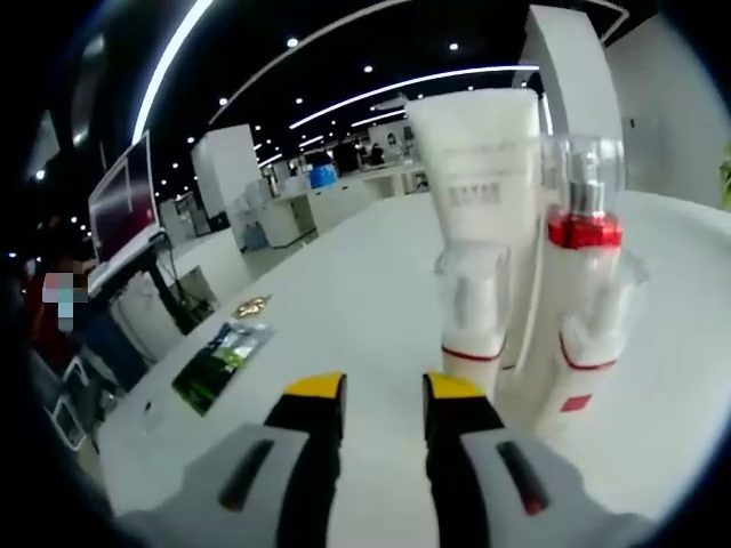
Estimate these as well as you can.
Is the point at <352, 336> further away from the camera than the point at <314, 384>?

Yes.

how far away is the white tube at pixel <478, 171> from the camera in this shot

Roughly 8.9cm.

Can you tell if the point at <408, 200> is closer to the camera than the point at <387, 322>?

No.

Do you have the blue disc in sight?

No.

